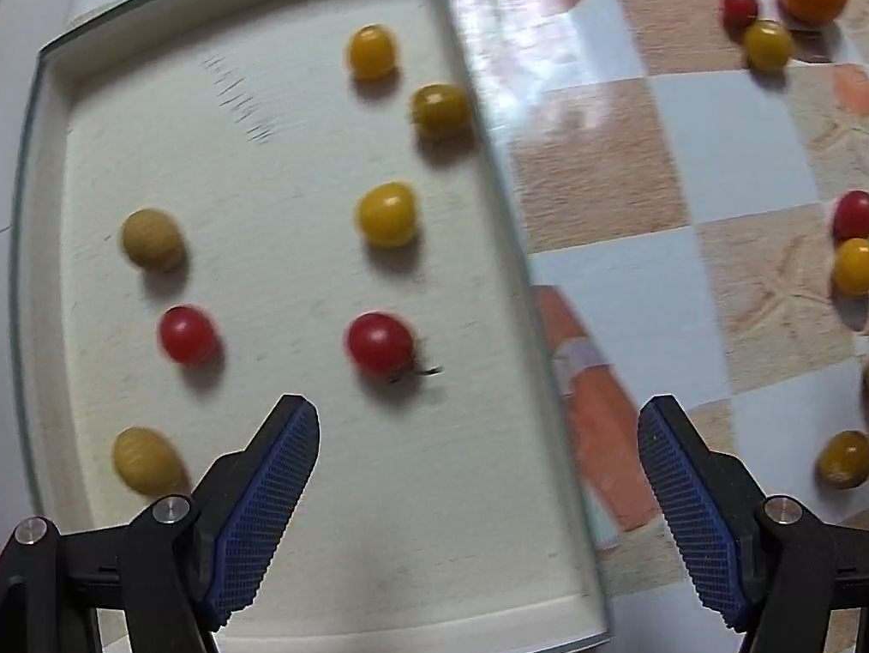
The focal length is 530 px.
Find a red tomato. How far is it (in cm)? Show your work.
Position in the image: (379, 344)
Edges: (362, 314), (402, 378)
Apparent size = √((402 − 362)² + (378 − 314)²) = 75 px
True size ≈ 2.4 cm
Distance from the camera = focal length × true size / apparent size = 530 × 2.4 / 75 = 17.0 cm
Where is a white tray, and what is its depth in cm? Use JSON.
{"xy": [70, 158], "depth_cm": 20.8}
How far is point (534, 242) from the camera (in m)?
0.192
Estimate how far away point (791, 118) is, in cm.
19.8
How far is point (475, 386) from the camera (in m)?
0.179
